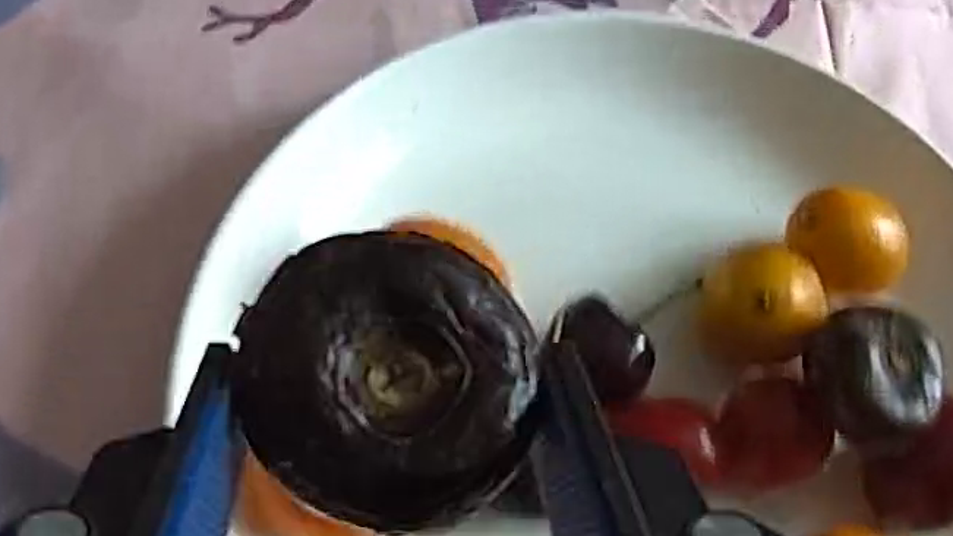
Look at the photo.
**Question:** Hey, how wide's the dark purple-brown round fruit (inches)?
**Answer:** 1.5

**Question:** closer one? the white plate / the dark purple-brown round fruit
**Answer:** dark purple-brown round fruit

